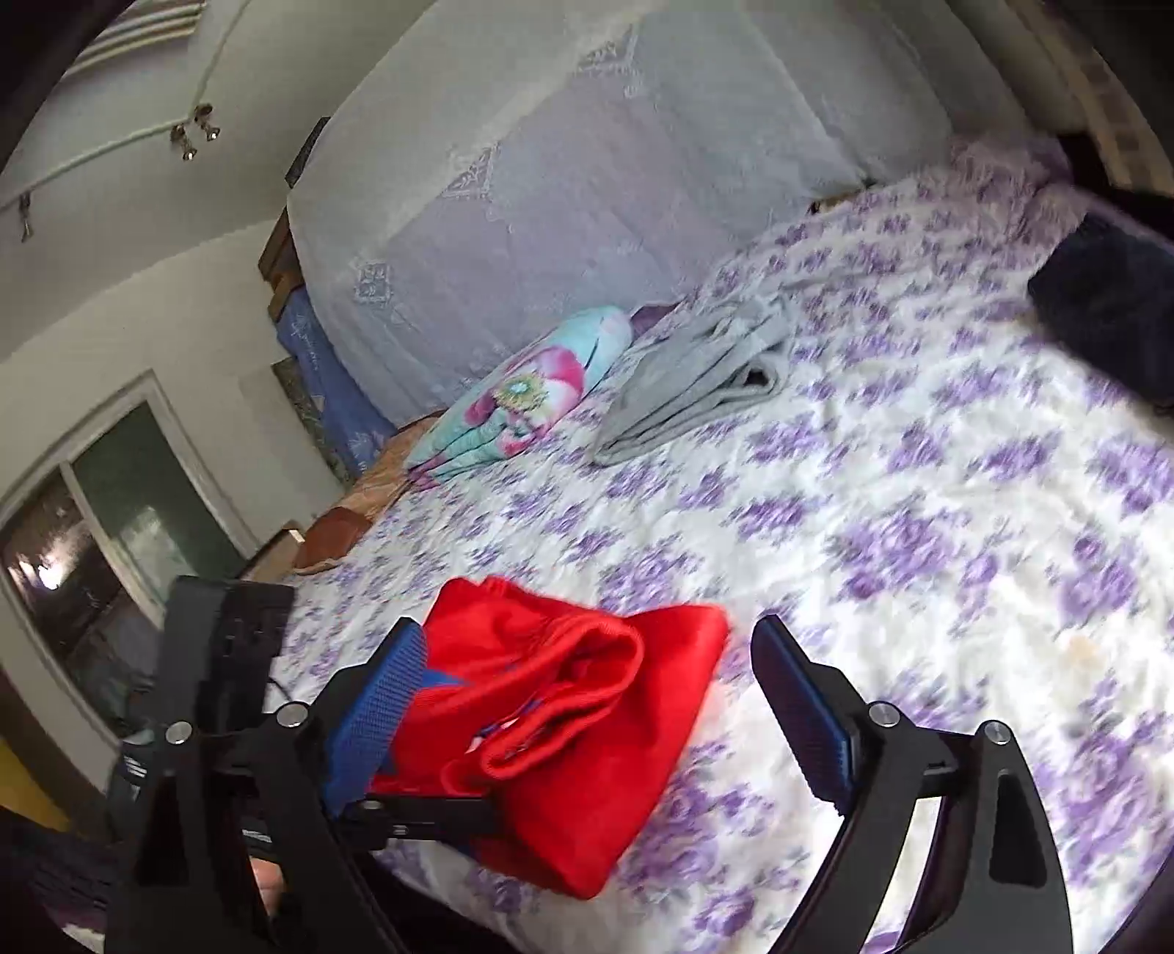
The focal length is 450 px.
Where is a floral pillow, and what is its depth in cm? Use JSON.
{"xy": [527, 395], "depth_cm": 71.2}
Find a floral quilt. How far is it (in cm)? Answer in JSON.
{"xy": [952, 508], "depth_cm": 17.9}
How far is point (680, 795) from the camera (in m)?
0.149
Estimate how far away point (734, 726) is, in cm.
16.5
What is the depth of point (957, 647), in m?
0.126
